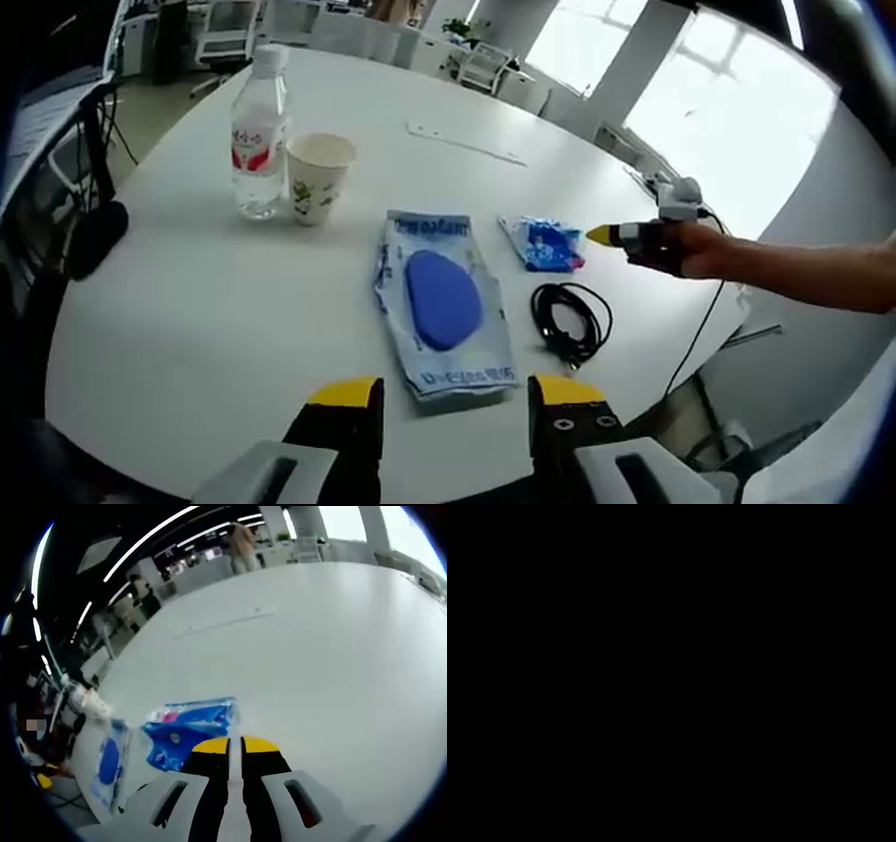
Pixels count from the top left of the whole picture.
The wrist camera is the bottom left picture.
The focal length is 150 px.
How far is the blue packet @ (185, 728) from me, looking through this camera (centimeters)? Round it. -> 16 centimeters
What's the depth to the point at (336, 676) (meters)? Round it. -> 0.16 meters
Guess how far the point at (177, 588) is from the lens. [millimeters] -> 2159 millimeters
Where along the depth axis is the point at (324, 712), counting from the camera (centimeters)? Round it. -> 14 centimeters
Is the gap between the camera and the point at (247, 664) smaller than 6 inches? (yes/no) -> no
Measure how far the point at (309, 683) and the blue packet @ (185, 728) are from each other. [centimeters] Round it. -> 16 centimeters
